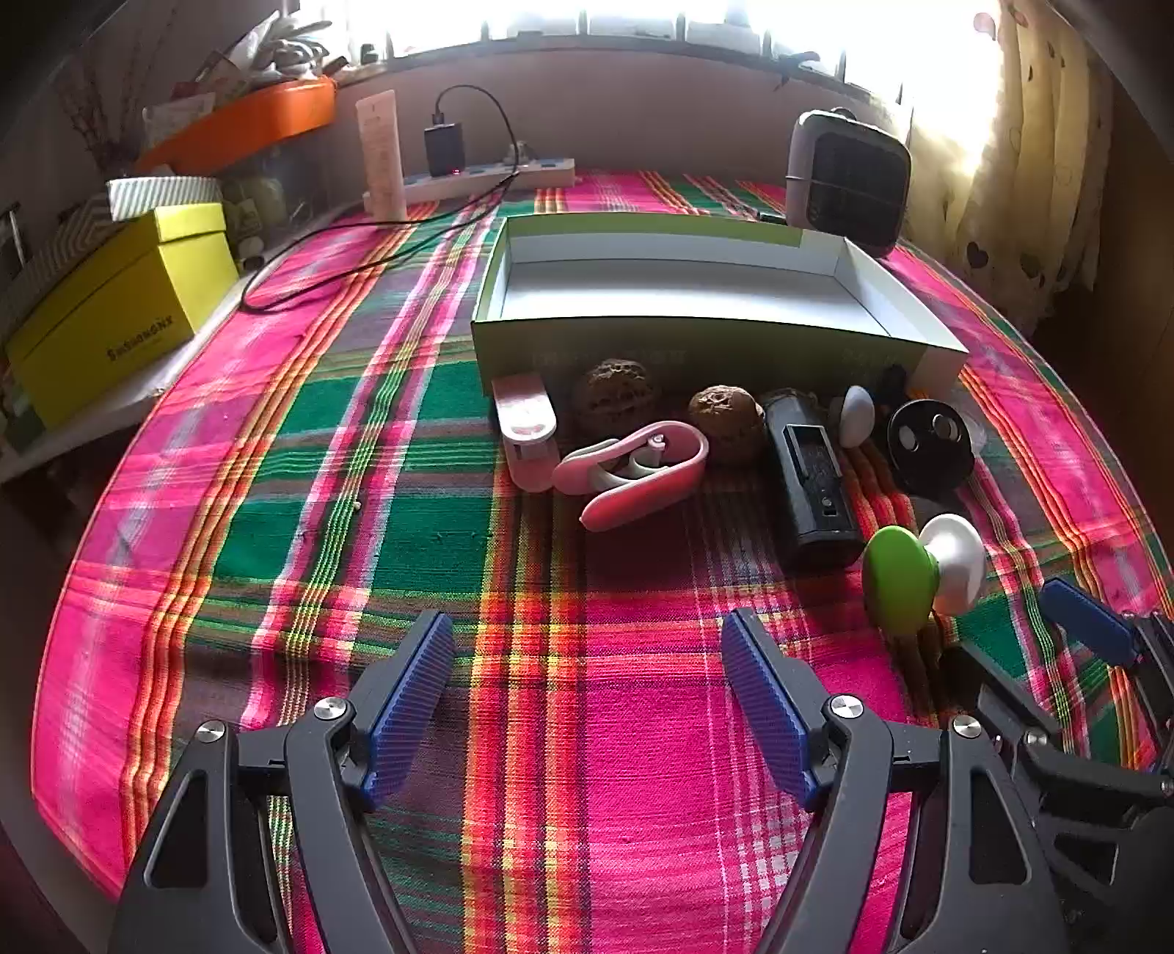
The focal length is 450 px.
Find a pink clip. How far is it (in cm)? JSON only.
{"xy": [637, 488], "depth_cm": 13.1}
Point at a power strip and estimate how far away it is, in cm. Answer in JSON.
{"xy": [544, 173], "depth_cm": 40.4}
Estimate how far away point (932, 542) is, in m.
0.111
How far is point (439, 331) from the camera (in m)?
0.217
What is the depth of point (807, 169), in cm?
27.5
